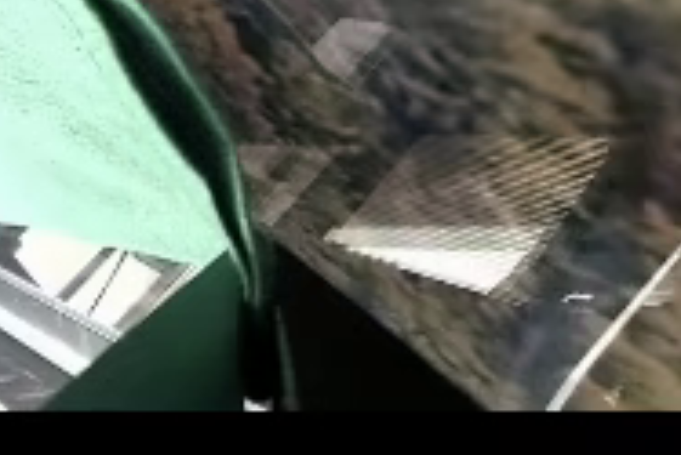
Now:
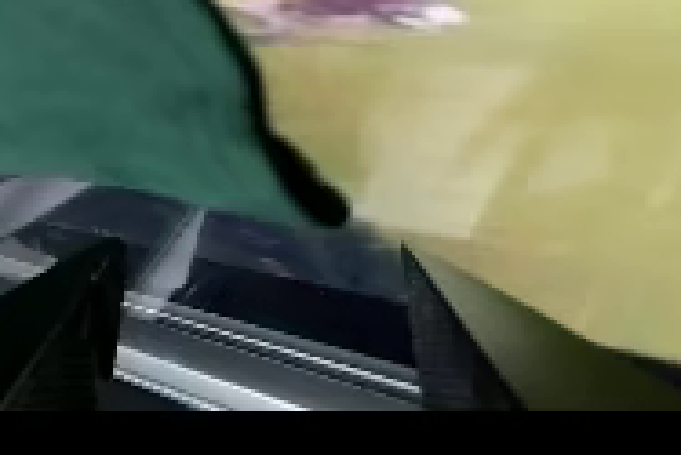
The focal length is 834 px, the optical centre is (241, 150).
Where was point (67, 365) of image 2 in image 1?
on the gripper
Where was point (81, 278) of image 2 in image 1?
on the gripper
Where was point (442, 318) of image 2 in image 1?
on the gripper
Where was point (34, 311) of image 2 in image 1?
on the gripper
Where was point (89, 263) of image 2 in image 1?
on the gripper
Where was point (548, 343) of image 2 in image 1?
on the gripper
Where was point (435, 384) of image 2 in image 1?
on the gripper
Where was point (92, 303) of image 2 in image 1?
on the gripper
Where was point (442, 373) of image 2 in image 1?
on the gripper
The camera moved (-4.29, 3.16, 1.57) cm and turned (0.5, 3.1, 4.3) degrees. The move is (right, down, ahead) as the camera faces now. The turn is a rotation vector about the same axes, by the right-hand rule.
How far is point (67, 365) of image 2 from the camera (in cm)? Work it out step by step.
Match in image 1: it moves with the camera, so can't triangulate
Depth by eye ≈ 13.3 cm
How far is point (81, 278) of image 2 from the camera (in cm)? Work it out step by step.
Match in image 1: it moves with the camera, so can't triangulate
Depth by eye ≈ 14.2 cm
